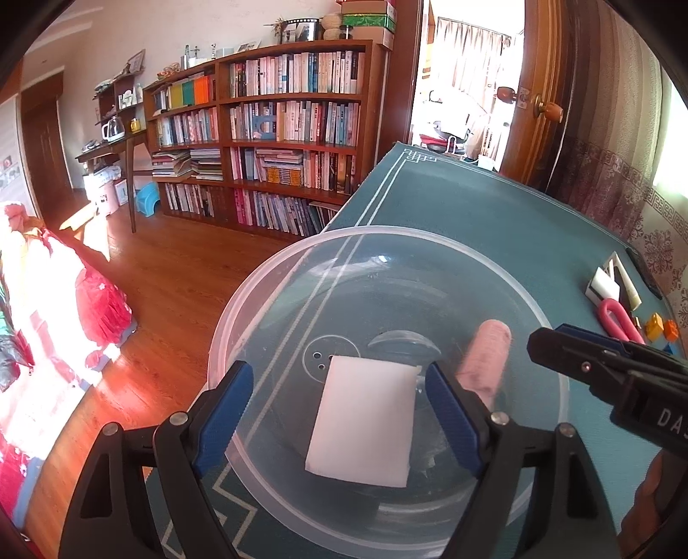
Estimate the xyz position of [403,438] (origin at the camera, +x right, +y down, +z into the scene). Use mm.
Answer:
(28, 63, 101)

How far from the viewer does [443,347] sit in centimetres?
17.0

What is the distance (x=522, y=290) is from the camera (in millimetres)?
169

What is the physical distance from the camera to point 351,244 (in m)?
0.207

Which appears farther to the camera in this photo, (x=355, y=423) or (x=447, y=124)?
(x=447, y=124)

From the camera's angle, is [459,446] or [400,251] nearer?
[459,446]

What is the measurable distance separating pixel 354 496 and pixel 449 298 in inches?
6.25

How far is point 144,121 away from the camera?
3.960ft

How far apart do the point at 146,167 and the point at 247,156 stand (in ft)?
3.424

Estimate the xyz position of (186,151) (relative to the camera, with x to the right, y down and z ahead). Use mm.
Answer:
(-976, -913, 1300)

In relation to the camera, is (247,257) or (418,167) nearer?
(418,167)

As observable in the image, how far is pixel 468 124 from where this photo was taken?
9.584 feet

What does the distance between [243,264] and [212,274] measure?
171mm

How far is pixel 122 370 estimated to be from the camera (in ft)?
2.556

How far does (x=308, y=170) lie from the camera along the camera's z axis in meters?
1.172

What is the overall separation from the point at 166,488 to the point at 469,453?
84 millimetres

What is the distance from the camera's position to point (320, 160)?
1118mm
